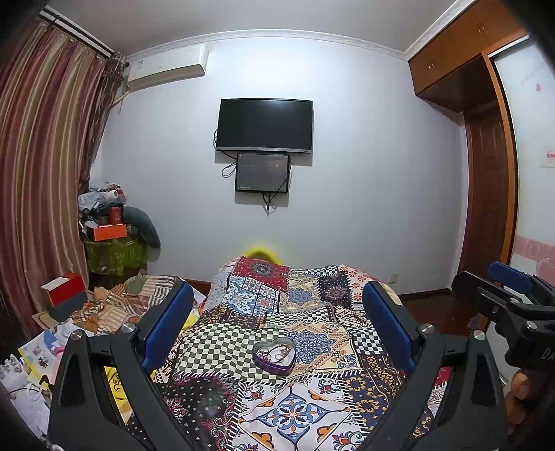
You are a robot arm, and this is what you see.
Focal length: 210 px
What is the distance between the camera and pixel (171, 234)? (Unit: centimetres) Answer: 167 cm.
Would you say the heart-shaped tin at pixel (274, 354) is behind pixel (304, 97), depth-wise, from the camera's view? Answer: Nope.
What's the spatial distance between pixel (299, 132) and the heart-shaped tin at pixel (274, 354)? (Unit: centimetres) Answer: 146 cm.
camera to pixel (299, 132) distance pls
(Unit: centimetres) Answer: 149 cm.
Report the depth value at pixel (448, 145). (Unit: centimetres) Answer: 155 cm.
